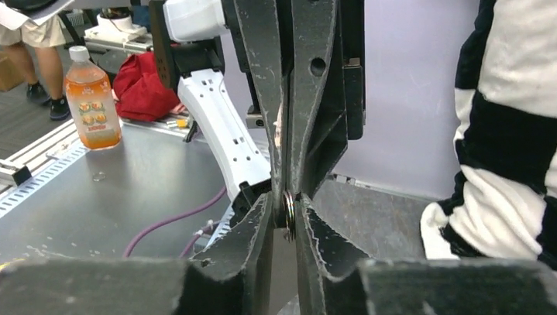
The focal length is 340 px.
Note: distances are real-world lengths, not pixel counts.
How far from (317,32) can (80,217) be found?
1.822 ft

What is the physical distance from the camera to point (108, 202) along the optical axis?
594 mm

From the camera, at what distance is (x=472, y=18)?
20.97 inches

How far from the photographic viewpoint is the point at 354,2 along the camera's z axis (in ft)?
0.569

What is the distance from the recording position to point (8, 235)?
523 mm

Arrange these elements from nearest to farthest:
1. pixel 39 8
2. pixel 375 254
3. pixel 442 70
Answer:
pixel 39 8 < pixel 375 254 < pixel 442 70

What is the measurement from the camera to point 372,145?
2.322 feet

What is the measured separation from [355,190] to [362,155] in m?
0.091

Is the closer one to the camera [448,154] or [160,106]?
[448,154]

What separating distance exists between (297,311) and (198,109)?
0.314 m

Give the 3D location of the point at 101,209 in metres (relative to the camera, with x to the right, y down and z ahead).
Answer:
(-0.303, 0.089, 0.579)

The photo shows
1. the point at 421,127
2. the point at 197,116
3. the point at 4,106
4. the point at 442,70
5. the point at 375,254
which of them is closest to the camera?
the point at 197,116

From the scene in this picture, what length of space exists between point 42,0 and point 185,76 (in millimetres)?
176

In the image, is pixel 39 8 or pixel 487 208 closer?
pixel 39 8

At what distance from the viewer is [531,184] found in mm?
466

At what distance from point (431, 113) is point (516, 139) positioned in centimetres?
19.2

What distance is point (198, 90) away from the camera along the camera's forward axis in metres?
0.477

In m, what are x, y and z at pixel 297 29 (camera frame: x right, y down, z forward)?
(0.009, -0.061, 0.160)

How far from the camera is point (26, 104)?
2.356 m

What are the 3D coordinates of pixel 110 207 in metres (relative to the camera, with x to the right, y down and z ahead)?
(-0.291, 0.087, 0.585)

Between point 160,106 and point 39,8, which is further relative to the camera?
point 160,106

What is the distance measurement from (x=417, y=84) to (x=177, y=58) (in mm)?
425

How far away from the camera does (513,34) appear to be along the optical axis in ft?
1.346
